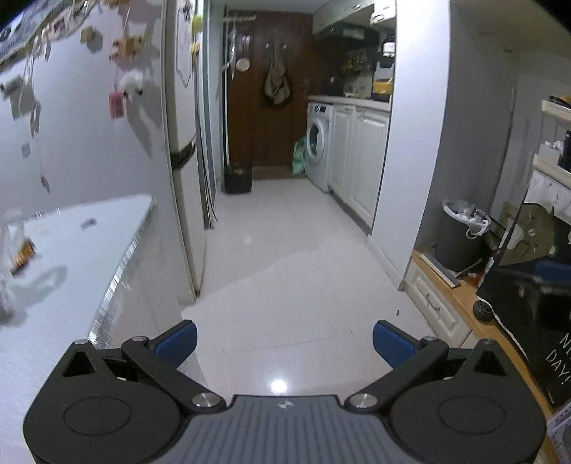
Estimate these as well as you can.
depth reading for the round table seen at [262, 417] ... not in the image
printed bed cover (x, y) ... not in this picture
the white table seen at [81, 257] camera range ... 26 cm
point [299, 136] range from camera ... 290 cm
